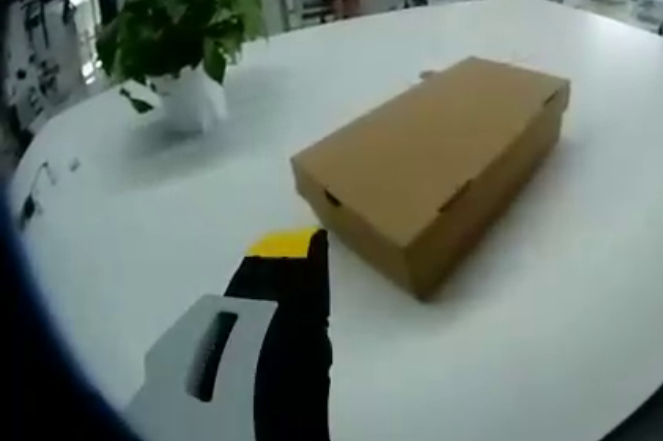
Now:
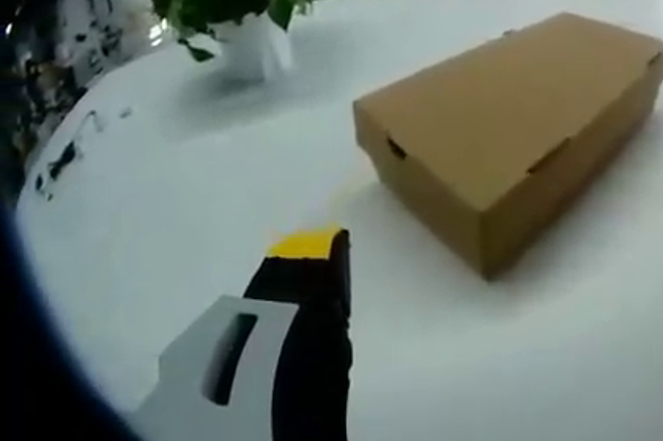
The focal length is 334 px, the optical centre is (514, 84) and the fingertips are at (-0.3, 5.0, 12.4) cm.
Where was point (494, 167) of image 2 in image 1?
[413, 206]
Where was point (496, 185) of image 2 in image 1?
[415, 223]
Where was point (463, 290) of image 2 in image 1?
[400, 311]
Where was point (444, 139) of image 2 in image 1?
[370, 187]
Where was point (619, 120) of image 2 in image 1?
[521, 155]
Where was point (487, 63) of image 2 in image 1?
[405, 111]
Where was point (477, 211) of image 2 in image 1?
[401, 247]
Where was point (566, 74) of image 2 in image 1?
[470, 120]
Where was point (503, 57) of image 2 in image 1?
[419, 104]
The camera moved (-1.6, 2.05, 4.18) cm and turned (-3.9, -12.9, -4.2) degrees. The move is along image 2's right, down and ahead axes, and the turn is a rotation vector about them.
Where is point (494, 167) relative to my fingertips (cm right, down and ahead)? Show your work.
Match in image 1: (413, 206)
Lens distortion: too large to triangulate
Estimated depth ~ 19.0 cm
Right of the camera = (x - centre x) * depth / focal length = (494 - 514) * 19.0 / 334 = -1.1 cm
Down from the camera = (y - centre y) * depth / focal length = (167 - 84) * 19.0 / 334 = 4.7 cm
Offset = (right, down, depth) - fingertips = (-1.1, 4.7, 19.0) - (-0.3, 5.0, 12.4) = (-0.8, -0.3, 6.6) cm
Is that point where the fingertips would close? no
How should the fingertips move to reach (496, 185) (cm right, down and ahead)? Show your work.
Match in image 1: (415, 223)
Lens distortion: too large to triangulate
Estimated depth ~ 17.7 cm
Right of the camera ~ -1.0 cm
Down from the camera ~ 5.5 cm
Offset = (right, down, depth) - fingertips = (-1.0, 5.5, 17.7) - (-0.3, 5.0, 12.4) = (-0.7, 0.5, 5.3) cm
Is that point where the fingertips would close? no
